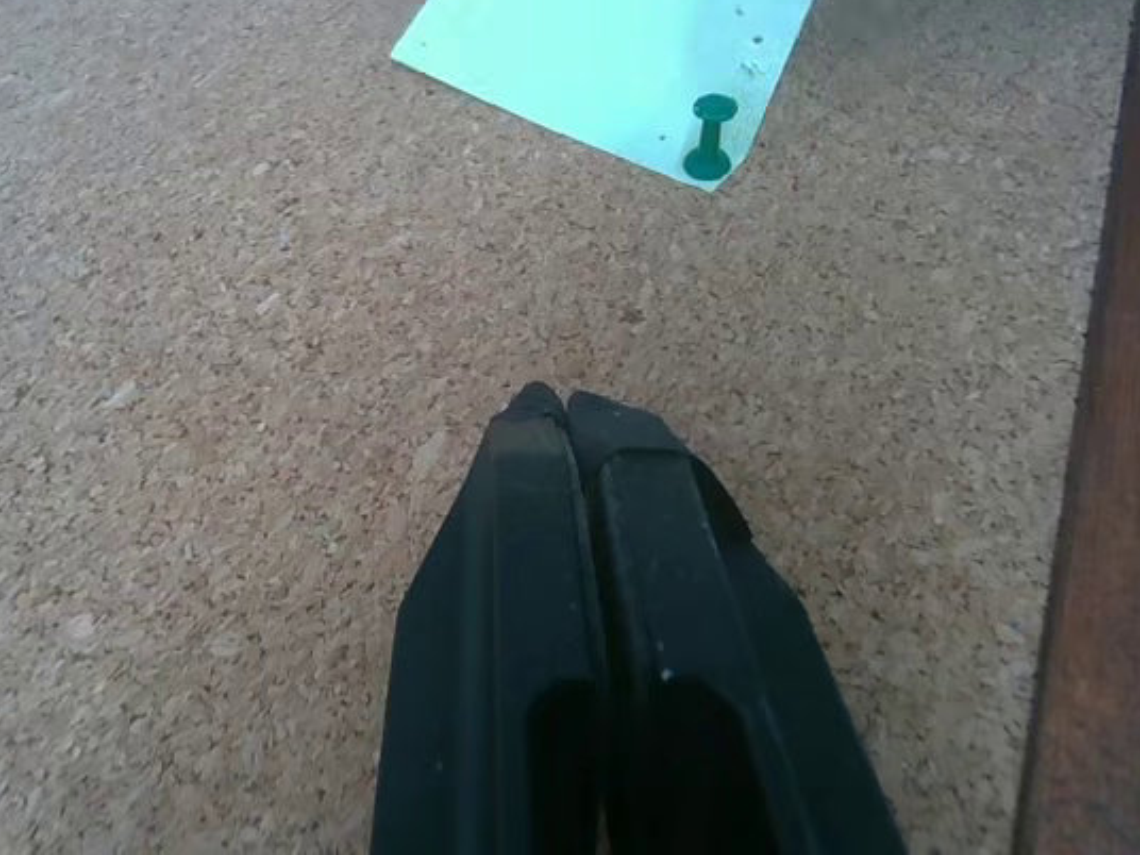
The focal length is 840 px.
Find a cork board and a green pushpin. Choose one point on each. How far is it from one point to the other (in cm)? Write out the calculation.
Cork board: pixel (188, 286), depth ~ 13.3 cm
Green pushpin: pixel (709, 162), depth ~ 13.4 cm
Offset across the image ~ 8.6 cm
Depth offset = 13.4 - 13.3 = 0.1 cm
Distance = sqrt(offset across the image**2 + depth offset**2) = sqrt(8.6**2 + 0.1**2) = 8.6 cm
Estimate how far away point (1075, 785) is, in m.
0.07
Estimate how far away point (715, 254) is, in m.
0.12
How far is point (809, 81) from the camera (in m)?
0.14
